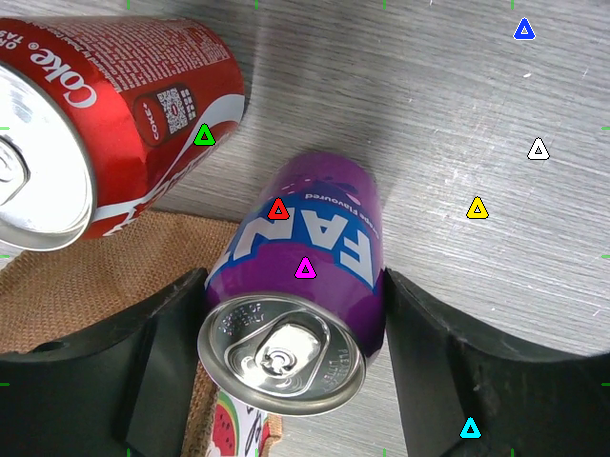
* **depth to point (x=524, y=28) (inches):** 6.1
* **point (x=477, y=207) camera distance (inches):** 7.8
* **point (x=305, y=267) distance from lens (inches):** 4.4
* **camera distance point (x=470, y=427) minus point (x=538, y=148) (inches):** -4.2
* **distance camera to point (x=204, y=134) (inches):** 5.6
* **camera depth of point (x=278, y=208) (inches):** 5.5
